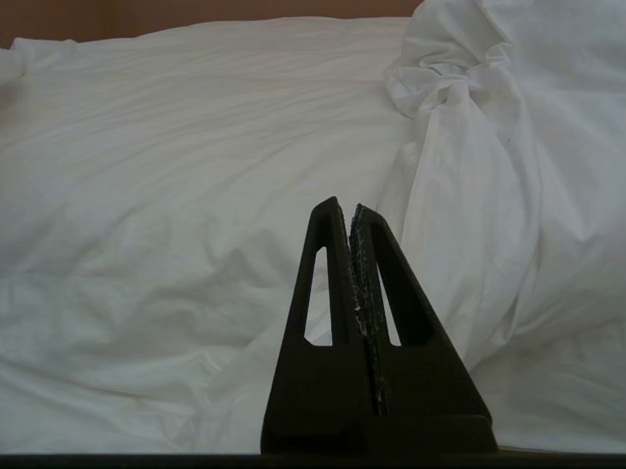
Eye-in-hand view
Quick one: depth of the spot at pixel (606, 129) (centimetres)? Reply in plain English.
Around 35.7 cm.
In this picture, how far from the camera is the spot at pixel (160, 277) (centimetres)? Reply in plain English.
Roughly 40.5 cm from the viewpoint.
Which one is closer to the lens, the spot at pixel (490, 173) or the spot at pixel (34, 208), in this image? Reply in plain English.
The nearer one is the spot at pixel (490, 173).
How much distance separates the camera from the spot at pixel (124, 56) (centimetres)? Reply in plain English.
97.2 cm, roughly.
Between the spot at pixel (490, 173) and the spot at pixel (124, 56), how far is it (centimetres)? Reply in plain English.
It's about 93.2 cm.
